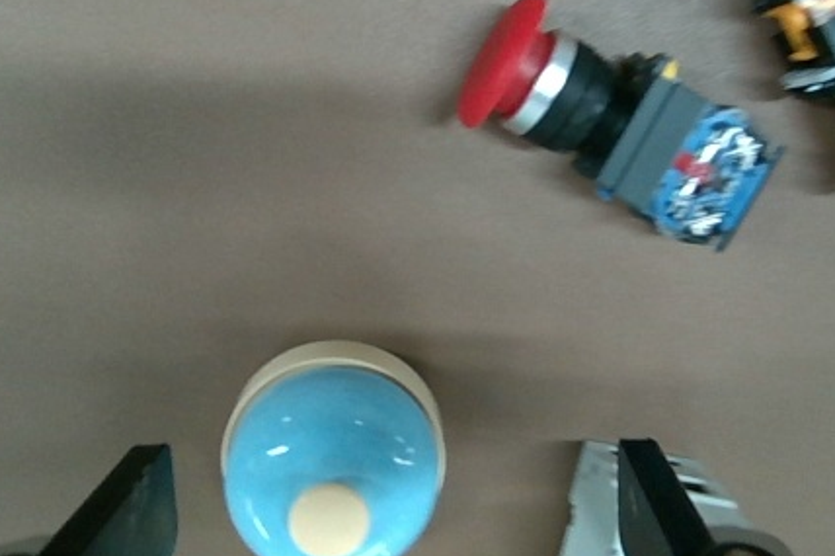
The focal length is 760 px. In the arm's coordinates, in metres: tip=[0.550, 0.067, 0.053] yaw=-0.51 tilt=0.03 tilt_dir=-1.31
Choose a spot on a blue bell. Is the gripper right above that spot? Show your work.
Blue bell: at (336, 482)
Spot straight below the gripper: (402, 369)
Gap right in the image ≈ -0.017 m
Gap up in the image ≈ -0.020 m
Image right, in the arm's axes = (cos(yaw), sin(yaw)) = (cos(-0.51), sin(-0.51)) = (0.873, -0.488)
Image up, in the arm's axes = (-sin(yaw), cos(yaw)) = (0.488, 0.873)
Move = gap right × image right + gap up × image up = -0.017 × (0.873, -0.488) + (-0.020) × (0.488, 0.873) = (-0.025, -0.009) m
New position = tip + move = (0.550, 0.067) + (-0.025, -0.009) = (0.525, 0.058) m
Distance to move = √((-0.025)² + (-0.009)²) = 0.027 m
Lined up (within 0.02 m)? 0.027 ≥ 0.02, so no
